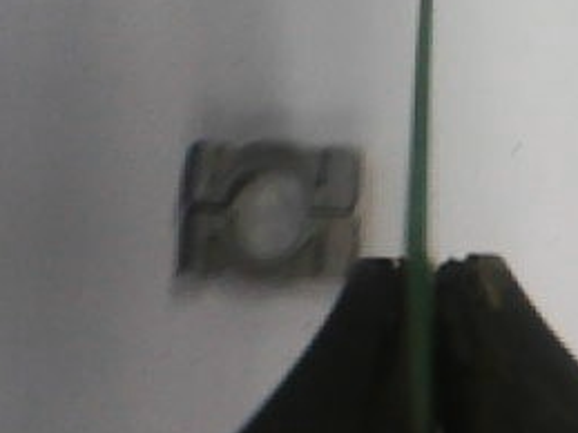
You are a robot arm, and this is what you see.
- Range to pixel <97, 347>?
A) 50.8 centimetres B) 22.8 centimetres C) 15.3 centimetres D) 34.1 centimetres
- D
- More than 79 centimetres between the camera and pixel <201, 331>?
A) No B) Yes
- A
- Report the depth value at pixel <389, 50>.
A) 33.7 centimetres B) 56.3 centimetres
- A
